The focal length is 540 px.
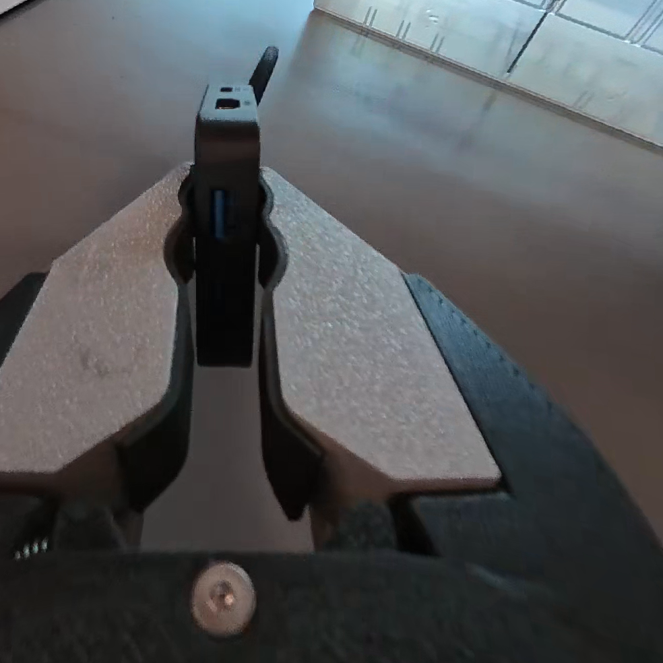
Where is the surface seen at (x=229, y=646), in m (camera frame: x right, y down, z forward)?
(-0.010, 0.026, 0.053)

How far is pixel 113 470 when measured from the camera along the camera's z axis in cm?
6.8

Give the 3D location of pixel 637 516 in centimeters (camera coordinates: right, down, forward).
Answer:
(3.2, 1.9, 7.4)

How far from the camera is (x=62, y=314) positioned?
8.1 cm

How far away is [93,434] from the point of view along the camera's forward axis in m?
0.07

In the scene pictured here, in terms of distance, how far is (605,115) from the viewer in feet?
1.13

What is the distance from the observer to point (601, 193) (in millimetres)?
312

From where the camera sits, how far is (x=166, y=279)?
0.297ft

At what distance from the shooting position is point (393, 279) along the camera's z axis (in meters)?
0.10

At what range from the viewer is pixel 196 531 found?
16.8 centimetres

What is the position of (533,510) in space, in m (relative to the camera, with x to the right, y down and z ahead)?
(0.021, 0.018, 0.072)

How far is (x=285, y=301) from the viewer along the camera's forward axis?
90 millimetres
